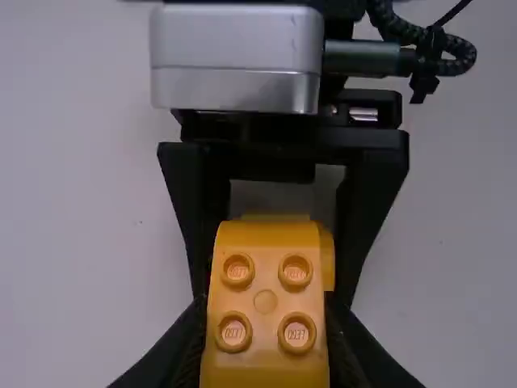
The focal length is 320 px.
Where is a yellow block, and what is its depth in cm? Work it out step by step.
Location: (271, 266)
Edges: (207, 302), (323, 306)
Apparent size = sqrt((323 - 207)^2 + (306 - 302)^2) = 116 px
Real size ≈ 3.2 cm
Distance from the camera = focal length * real size / apparent size = 320 * 3.2 / 116 = 8.8 cm
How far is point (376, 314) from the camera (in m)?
0.156
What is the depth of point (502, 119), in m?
0.238
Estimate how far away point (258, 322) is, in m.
0.085
